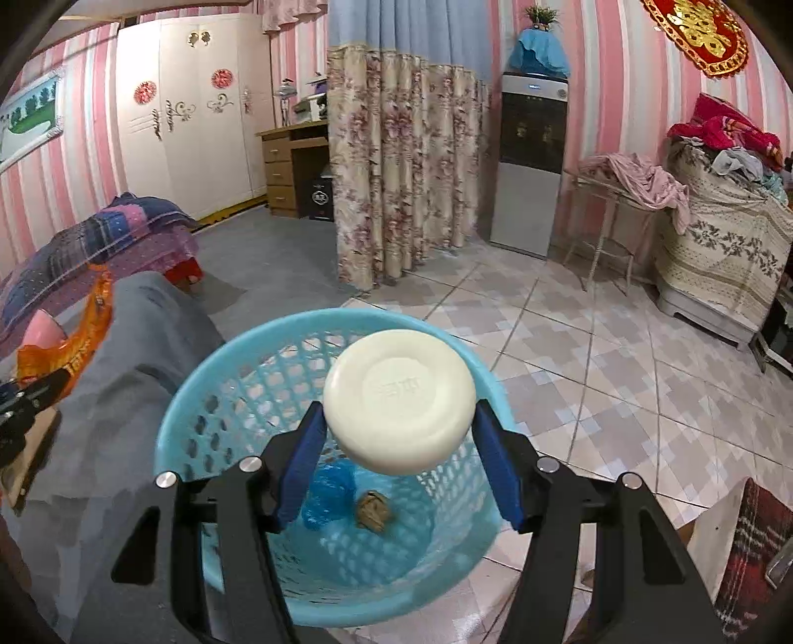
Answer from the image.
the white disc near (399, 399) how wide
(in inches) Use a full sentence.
Edge to edge, the white disc near (399, 399) spans 2.2 in.
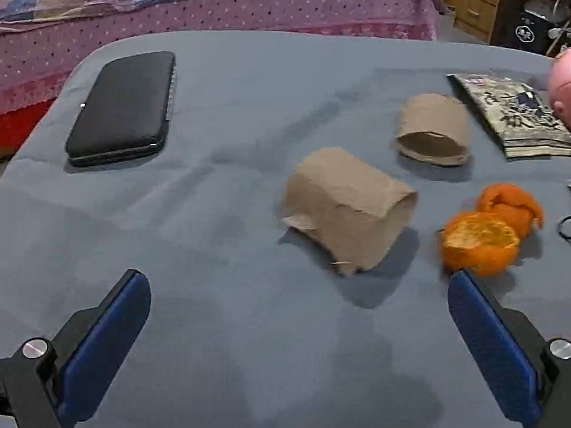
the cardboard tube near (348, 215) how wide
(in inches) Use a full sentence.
Edge to edge, the cardboard tube near (348, 215) spans 2.6 in.
